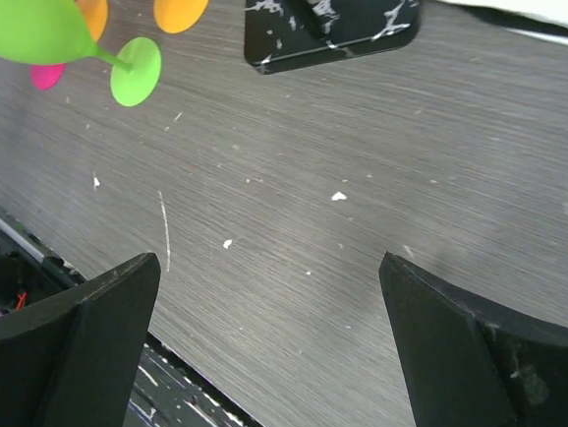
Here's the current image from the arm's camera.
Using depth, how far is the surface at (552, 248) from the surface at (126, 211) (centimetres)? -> ~36.4 centimetres
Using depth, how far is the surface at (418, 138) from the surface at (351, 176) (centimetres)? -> ~5.4 centimetres
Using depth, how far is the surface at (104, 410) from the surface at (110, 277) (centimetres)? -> ~3.6 centimetres
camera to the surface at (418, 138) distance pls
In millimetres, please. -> ~274 millimetres
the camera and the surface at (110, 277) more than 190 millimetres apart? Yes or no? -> no
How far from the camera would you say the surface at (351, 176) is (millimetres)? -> ~293 millimetres
